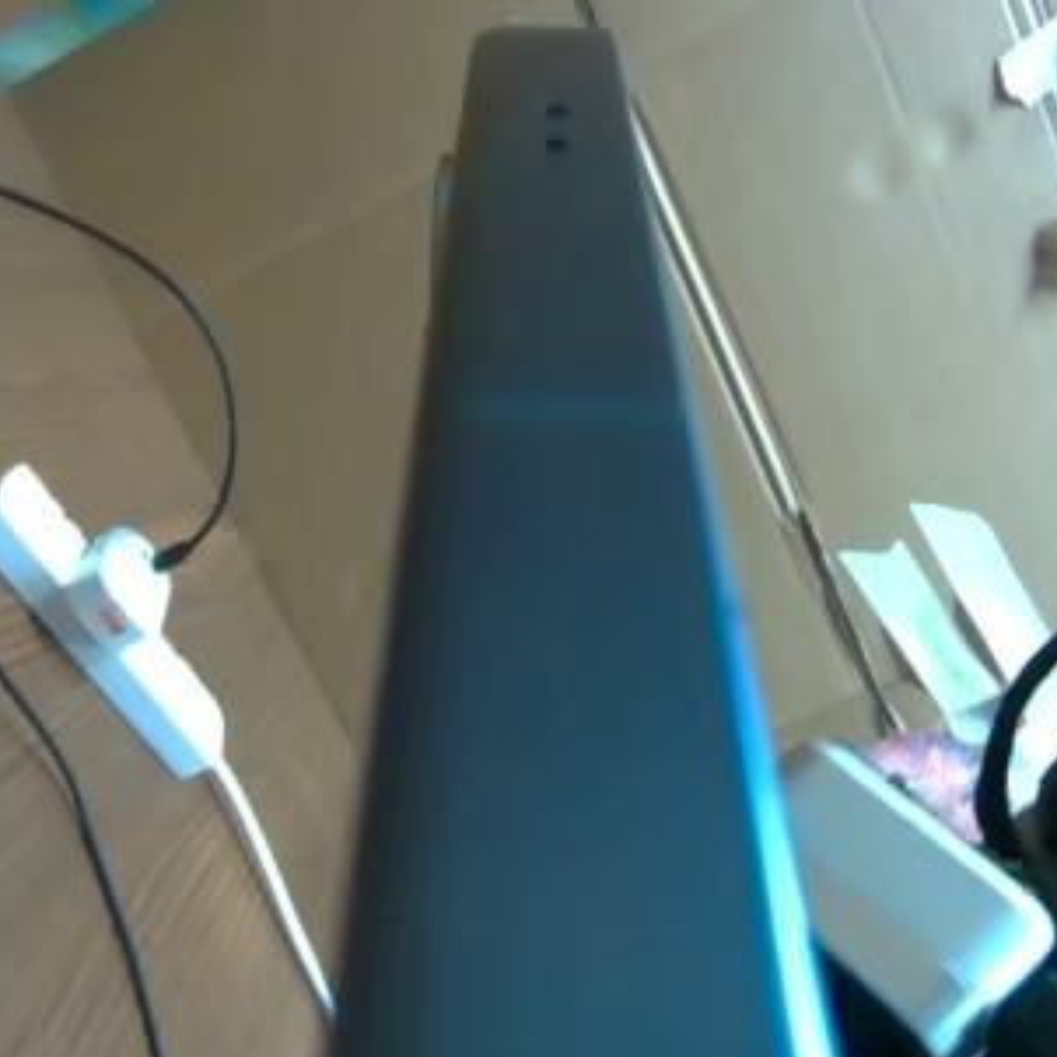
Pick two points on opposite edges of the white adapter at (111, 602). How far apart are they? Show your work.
True size ≈ 20.2 cm
Edges: (1, 476), (223, 729)
Size in the image = √((223 − 1)² + (729 − 476)²) = 337 px
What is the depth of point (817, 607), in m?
0.979
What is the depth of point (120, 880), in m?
0.573
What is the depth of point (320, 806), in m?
0.888
